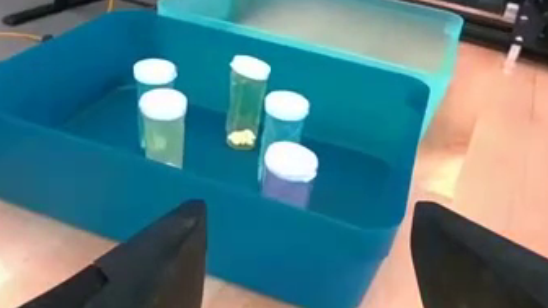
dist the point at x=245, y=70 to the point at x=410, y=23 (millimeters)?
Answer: They're about 244 mm apart.
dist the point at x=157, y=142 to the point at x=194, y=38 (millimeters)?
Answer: They're about 130 mm apart.
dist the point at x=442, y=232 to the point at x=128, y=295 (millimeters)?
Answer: They're about 52 mm apart.
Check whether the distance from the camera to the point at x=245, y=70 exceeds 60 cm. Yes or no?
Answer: no
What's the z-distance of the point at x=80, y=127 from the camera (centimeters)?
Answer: Approximately 38.3 cm.
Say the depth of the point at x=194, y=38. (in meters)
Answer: The camera is 0.416 m from the point at x=194, y=38.
